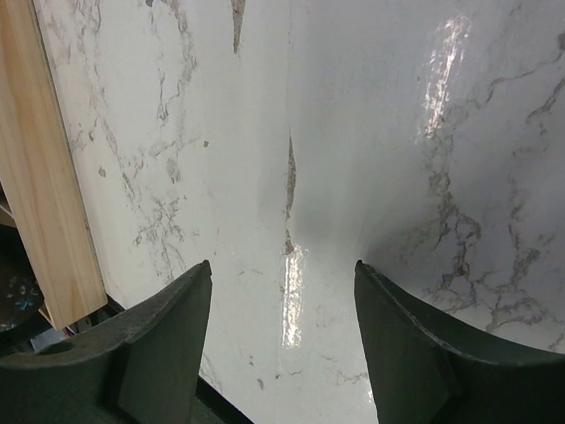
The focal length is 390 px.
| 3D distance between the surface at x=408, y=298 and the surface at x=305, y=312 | 0.08 m |
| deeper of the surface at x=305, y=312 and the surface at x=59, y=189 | the surface at x=59, y=189 |
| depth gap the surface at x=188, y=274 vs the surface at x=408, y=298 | 0.03 m |
